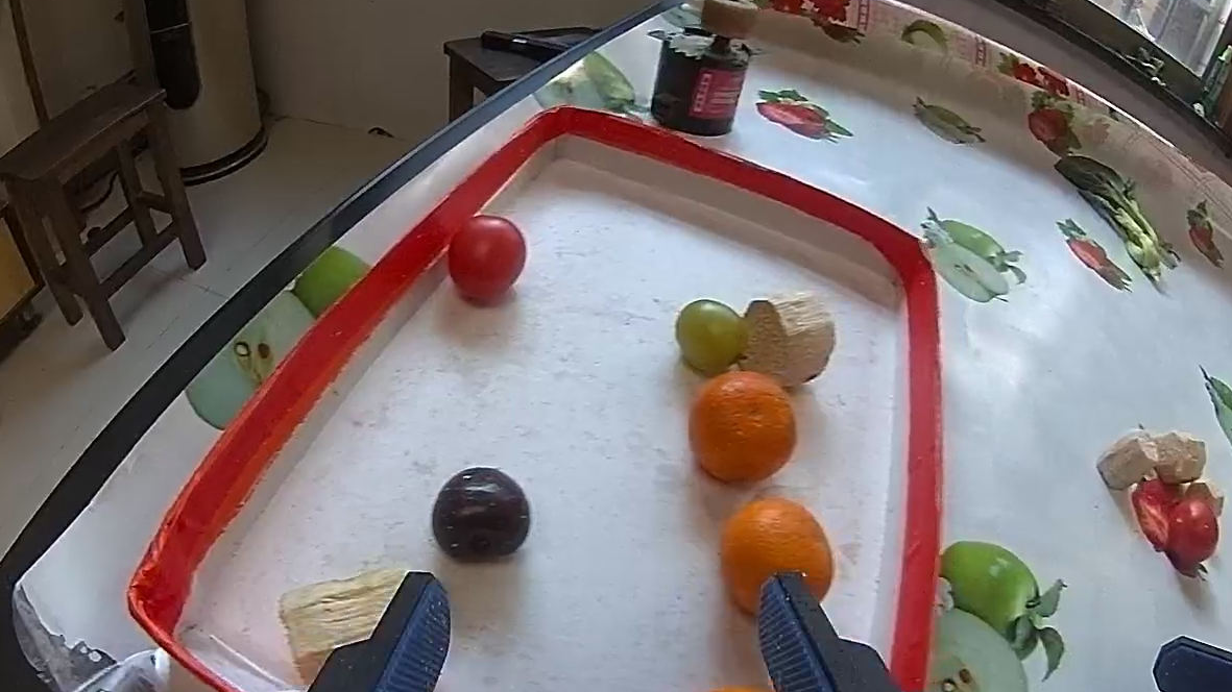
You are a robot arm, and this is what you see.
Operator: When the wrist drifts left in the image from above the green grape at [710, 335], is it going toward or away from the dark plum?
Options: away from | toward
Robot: toward
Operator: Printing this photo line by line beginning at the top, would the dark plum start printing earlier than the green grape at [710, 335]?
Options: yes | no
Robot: no
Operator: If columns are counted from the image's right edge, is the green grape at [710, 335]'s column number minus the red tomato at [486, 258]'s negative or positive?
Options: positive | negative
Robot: negative
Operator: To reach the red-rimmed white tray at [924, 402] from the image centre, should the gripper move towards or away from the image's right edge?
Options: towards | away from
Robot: towards
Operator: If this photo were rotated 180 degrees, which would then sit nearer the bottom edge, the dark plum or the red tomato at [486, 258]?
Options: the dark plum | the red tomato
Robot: the red tomato
